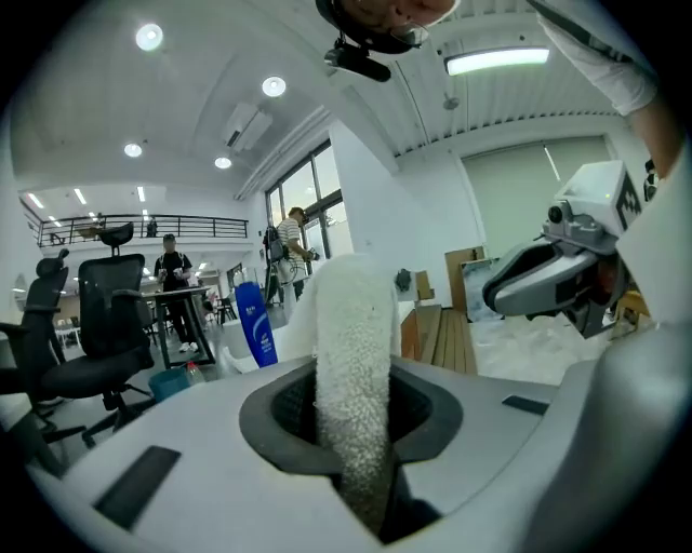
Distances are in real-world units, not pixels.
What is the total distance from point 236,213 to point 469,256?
8008 millimetres

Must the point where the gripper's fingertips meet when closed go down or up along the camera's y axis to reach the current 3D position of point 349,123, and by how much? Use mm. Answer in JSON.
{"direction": "up", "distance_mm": 1916}

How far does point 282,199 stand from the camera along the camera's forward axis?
17.548 feet

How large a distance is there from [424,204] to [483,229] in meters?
1.110

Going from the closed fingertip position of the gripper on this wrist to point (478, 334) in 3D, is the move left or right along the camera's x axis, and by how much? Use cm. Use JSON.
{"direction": "right", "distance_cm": 158.0}

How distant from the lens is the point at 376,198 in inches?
123.91

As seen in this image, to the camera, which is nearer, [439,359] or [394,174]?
[439,359]

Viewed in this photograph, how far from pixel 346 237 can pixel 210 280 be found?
650.1cm

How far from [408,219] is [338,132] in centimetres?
307.2

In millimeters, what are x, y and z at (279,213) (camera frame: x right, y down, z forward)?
(-2418, -2271, 5556)

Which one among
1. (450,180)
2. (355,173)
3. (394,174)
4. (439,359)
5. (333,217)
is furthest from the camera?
(333,217)

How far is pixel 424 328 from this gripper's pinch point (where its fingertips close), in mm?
1936

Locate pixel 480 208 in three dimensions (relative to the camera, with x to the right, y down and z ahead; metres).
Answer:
(2.331, -1.142, 2.234)

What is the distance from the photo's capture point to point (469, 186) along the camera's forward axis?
2.173 m

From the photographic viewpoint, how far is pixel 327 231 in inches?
172.32

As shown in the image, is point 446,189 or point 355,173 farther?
point 355,173

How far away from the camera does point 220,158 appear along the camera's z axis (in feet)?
12.778

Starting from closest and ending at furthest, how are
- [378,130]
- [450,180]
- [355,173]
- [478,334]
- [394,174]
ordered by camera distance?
[478,334], [378,130], [450,180], [394,174], [355,173]

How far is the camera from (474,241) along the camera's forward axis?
225.8cm

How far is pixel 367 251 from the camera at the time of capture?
3409 millimetres

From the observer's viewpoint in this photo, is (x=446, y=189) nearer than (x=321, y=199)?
Yes

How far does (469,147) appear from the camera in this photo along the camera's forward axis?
6.653 feet

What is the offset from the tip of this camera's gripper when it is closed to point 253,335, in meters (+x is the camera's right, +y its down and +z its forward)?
(-0.193, 0.069, 0.183)

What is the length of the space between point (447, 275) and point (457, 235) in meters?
0.711

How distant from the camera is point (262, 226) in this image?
19.253 ft

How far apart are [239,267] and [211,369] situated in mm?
7221

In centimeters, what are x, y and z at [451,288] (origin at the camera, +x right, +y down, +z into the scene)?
(184.0, 24.3, 254.6)
